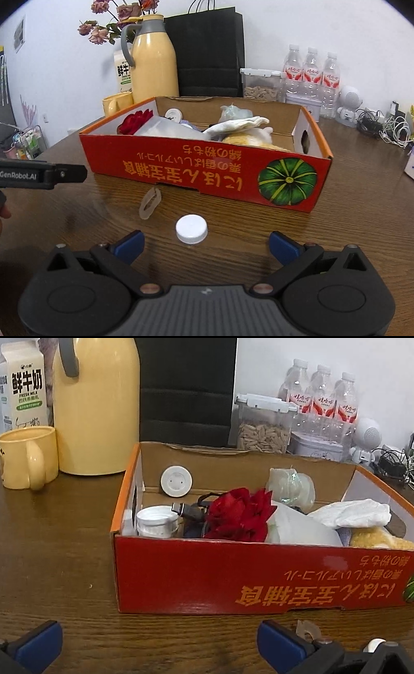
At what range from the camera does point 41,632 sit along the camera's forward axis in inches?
4.05

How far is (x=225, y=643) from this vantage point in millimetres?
199

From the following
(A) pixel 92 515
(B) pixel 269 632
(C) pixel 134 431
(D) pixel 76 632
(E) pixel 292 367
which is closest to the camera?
(B) pixel 269 632

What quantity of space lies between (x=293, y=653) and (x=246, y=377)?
64.3 centimetres

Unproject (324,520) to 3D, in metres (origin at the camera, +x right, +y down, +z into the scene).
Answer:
(0.111, 0.011, 0.275)

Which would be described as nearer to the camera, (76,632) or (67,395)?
(76,632)

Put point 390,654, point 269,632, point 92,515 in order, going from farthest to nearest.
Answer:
point 92,515 > point 269,632 > point 390,654

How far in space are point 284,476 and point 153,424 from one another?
0.979 ft

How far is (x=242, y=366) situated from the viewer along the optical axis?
63.2 cm

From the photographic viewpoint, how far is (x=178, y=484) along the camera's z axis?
392 mm

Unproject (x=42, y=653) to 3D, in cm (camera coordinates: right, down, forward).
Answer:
(-6.5, 5.8, 9.9)

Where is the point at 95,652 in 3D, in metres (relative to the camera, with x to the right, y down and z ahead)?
(-0.073, 0.097, 0.176)

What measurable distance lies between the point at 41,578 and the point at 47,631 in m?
0.150

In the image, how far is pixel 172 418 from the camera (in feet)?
1.838

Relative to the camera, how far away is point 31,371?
0.438 metres

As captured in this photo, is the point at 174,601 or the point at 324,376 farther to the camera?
the point at 324,376

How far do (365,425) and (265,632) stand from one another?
26.91 inches

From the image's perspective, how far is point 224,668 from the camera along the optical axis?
180 millimetres

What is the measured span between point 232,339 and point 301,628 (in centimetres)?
48.5

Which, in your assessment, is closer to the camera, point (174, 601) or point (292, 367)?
point (174, 601)

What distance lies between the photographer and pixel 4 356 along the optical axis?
1.314ft

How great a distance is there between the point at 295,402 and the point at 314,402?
0.155 ft

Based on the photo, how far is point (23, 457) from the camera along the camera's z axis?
36.2 cm
